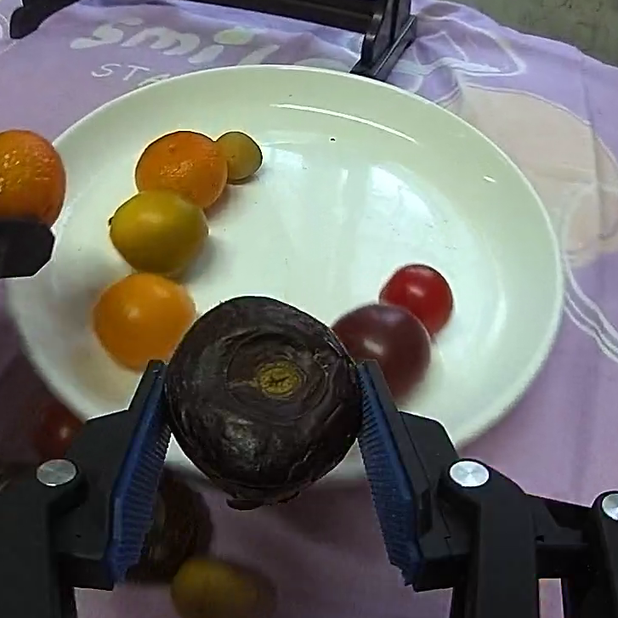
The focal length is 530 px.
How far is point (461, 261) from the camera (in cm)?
24.3
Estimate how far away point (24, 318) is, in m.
0.182
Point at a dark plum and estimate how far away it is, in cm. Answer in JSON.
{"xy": [385, 344], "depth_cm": 17.1}
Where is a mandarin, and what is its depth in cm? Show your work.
Position in the image: (182, 167)
Edge pixels: (142, 153), (228, 179)
Apparent size = √((228 - 142)² + (179 - 153)²) = 90 px
Physical size ≈ 4.3 cm
Depth = focal length · physical size / apparent size = 530 · 4.3 / 90 = 25.3 cm
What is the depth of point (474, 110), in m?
0.330
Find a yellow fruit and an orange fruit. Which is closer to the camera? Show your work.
Yellow fruit: at (160, 229), depth ≈ 20.9 cm
Orange fruit: at (141, 318), depth ≈ 18.1 cm
Compare the depths: 18.1 < 20.9
Answer: orange fruit
